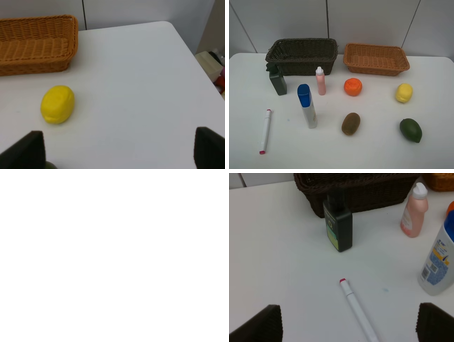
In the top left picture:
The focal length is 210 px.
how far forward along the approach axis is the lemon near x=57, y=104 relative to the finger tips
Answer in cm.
26.0 centimeters
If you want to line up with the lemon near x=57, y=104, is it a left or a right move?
Left
